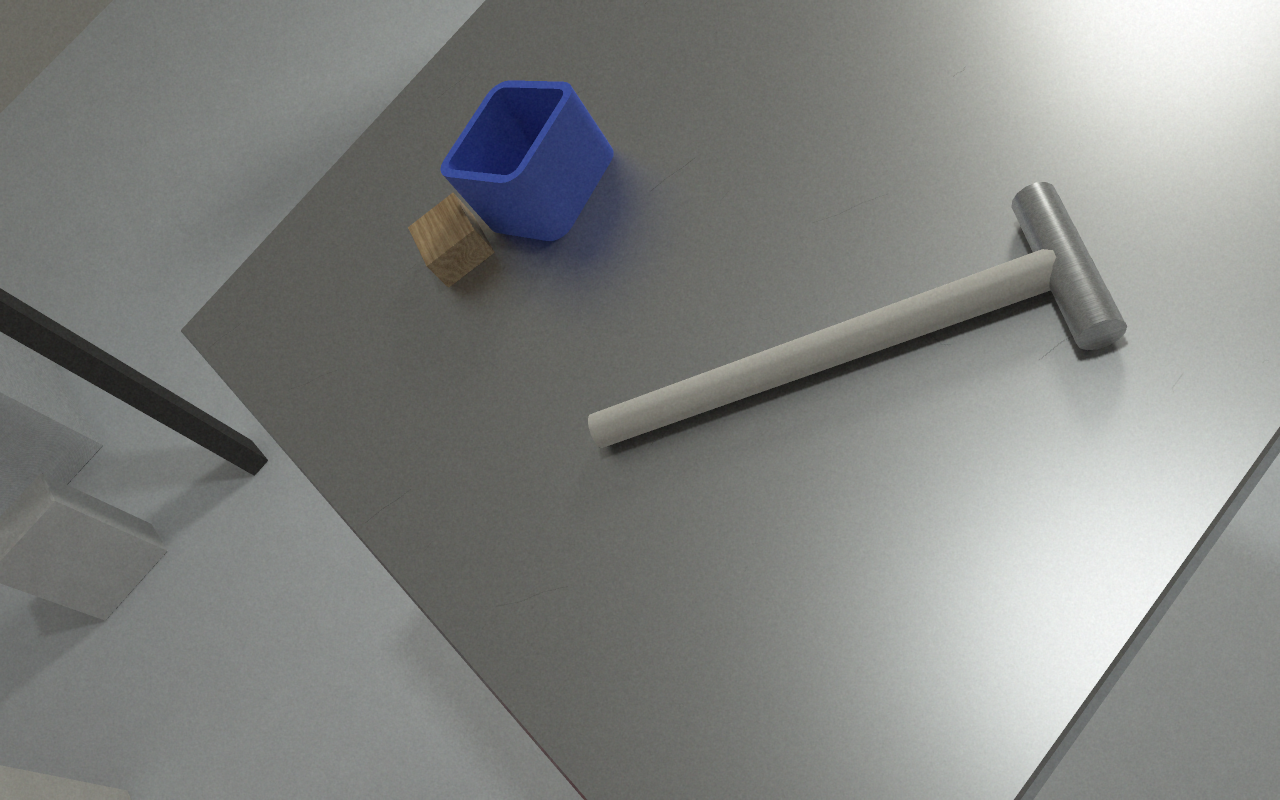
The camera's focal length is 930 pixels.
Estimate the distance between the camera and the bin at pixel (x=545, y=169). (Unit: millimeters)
744 millimetres.

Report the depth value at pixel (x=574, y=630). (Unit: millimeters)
587 millimetres.

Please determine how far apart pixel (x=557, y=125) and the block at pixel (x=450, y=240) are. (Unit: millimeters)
136 millimetres.

